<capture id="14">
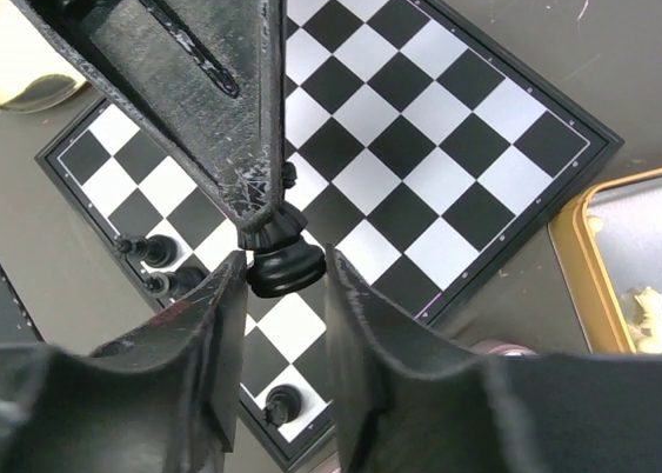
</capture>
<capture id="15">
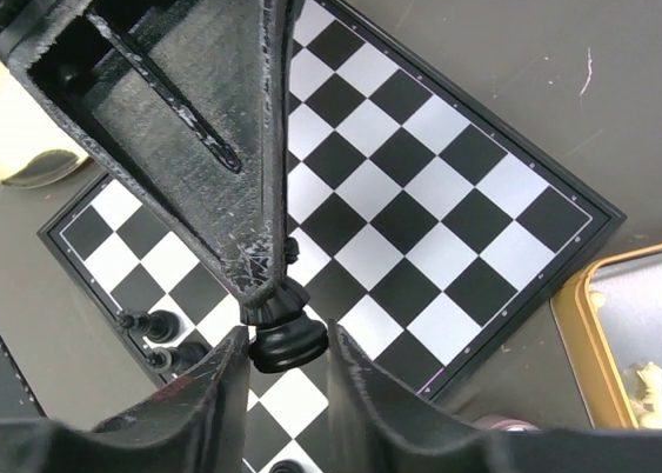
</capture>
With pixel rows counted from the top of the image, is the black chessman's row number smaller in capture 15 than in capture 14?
no
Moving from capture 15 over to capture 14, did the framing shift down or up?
down
